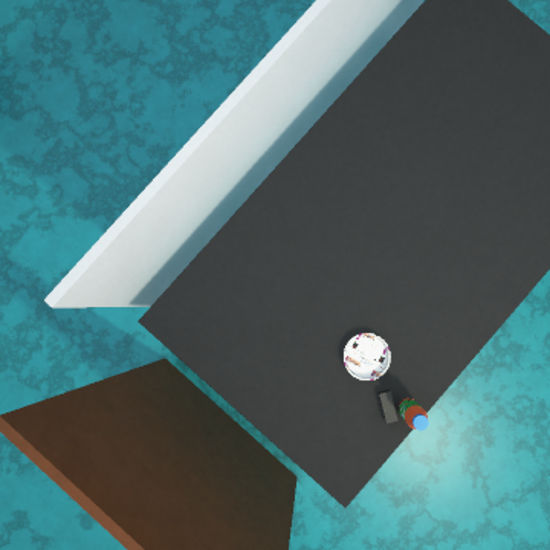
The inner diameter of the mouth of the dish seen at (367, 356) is 100mm.
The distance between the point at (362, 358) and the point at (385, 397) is 101mm.
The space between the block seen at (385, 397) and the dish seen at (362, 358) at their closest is 33mm.
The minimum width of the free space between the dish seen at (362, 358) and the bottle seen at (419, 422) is 76mm.
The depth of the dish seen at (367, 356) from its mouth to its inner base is 20mm.
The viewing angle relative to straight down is 6 deg.
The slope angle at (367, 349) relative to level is 0 deg.
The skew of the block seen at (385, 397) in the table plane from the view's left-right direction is 76 deg.
